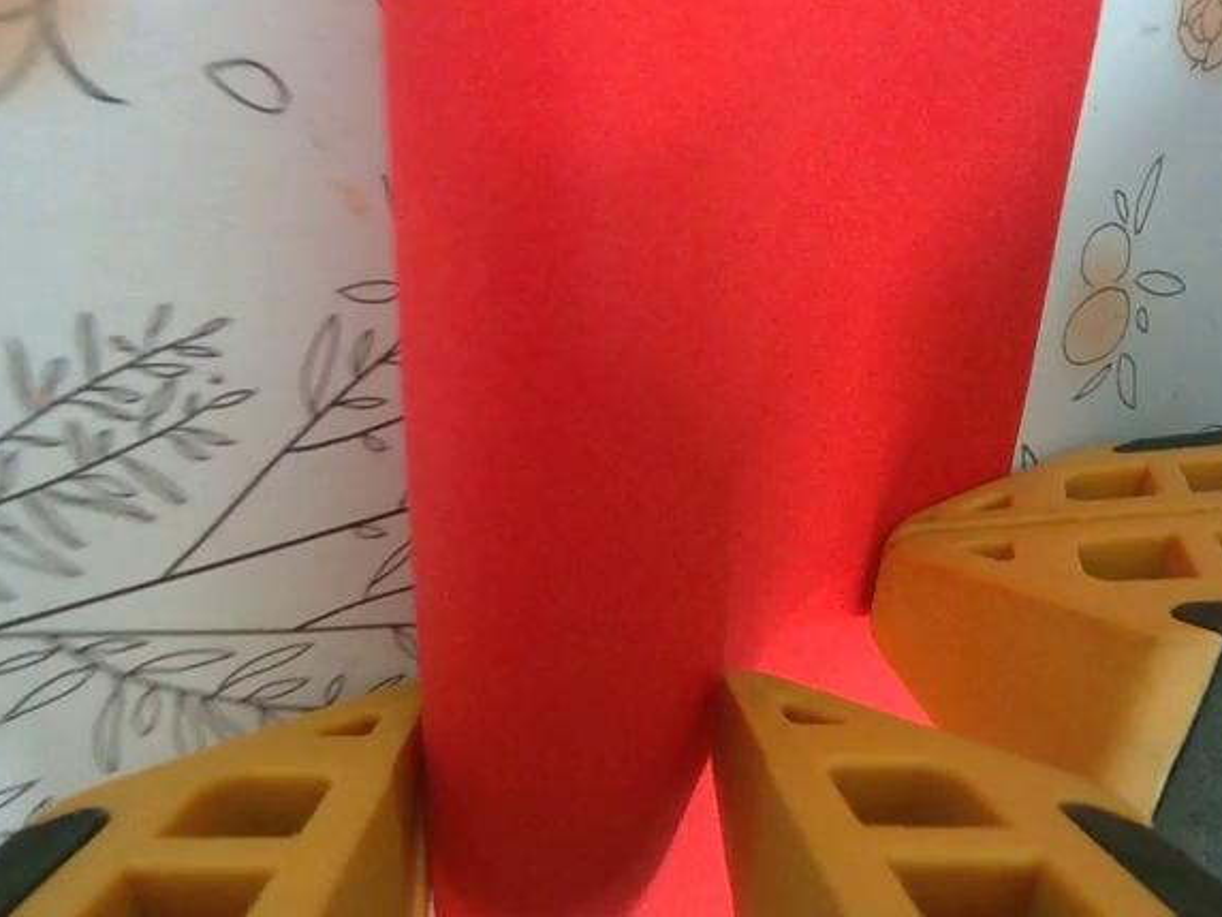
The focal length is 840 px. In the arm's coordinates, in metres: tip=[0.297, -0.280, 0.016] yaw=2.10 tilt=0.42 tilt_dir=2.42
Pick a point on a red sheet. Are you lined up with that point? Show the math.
Red sheet: at (742, 276)
Where the gripper would land: (578, 717)
Offset right in the image ≈ 0.018 m
Offset up in the image ≈ 0.047 m
Image right, in the arm's axes = (cos(yaw), sin(yaw)) = (cos(2.10), sin(2.10)) = (-0.505, 0.863)
Image up, in the arm's axes = (-sin(yaw), cos(yaw)) = (-0.863, -0.505)
Move = offset right · image right + offset up · image up = 0.018 · (-0.505, 0.863) + 0.047 · (-0.863, -0.505) = (-0.050, -0.008) m
Target = tip + move = (0.297, -0.280) + (-0.050, -0.008) = (0.247, -0.288) m
Length of the move = √((-0.050)² + (-0.008)²) = 0.051 m
Lined up (within 0.02 m)? 0.051 ≥ 0.02, so no
